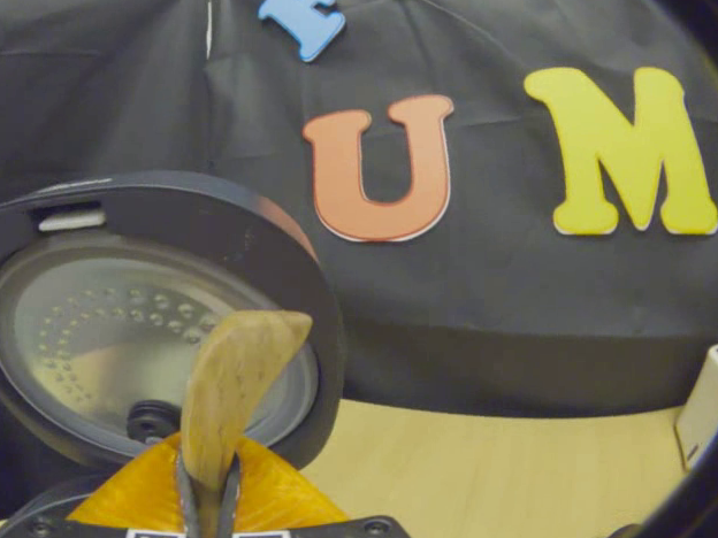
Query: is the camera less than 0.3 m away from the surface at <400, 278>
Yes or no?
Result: no
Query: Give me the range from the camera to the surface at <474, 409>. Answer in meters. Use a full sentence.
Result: The distance from the camera to the surface at <474, 409> is 0.687 m.
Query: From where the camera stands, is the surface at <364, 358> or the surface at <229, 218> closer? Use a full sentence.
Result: Measured from the camera, the closer of the surface at <364, 358> and the surface at <229, 218> is the surface at <229, 218>.
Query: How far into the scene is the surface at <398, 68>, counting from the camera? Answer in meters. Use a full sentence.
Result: The camera sees the surface at <398, 68> at a depth of 0.708 m.
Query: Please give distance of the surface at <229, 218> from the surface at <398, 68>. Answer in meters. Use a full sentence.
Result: distance from the surface at <229, 218> to the surface at <398, 68> is roughly 0.758 m
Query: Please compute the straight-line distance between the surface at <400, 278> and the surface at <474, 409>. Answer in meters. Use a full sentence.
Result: The 3D distance between the surface at <400, 278> and the surface at <474, 409> comes to 0.328 m.
